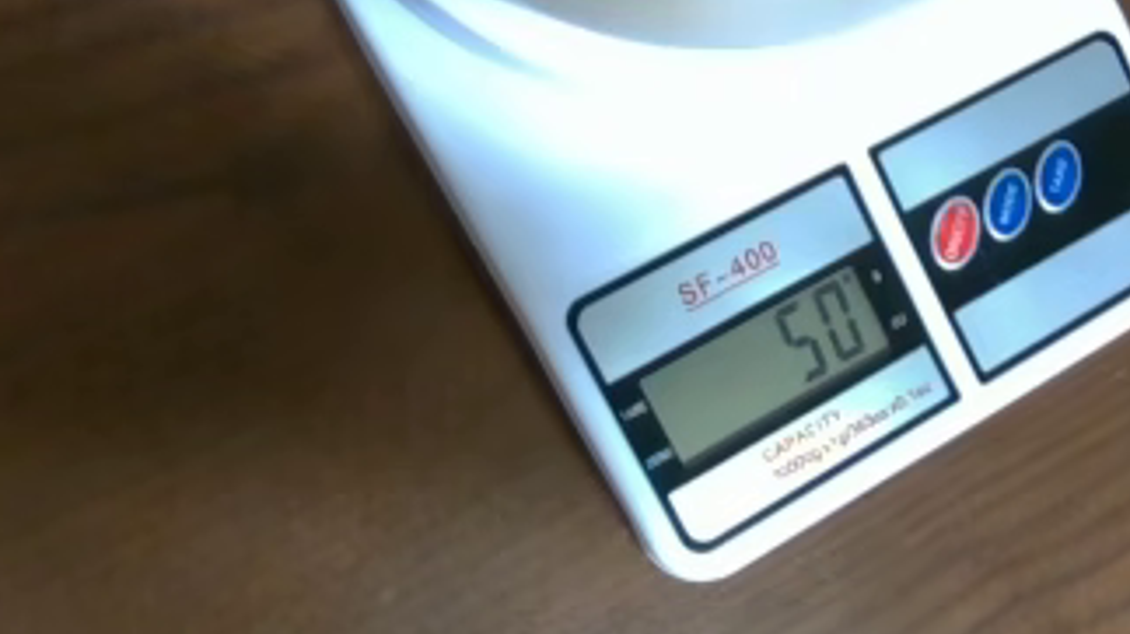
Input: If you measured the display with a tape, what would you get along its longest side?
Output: Roughly 51 mm.
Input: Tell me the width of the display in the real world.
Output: 19 mm wide.
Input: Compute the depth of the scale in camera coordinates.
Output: It's roughly 232 mm from the lens.
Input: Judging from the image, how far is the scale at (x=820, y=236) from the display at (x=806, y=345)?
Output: 22 mm or so.
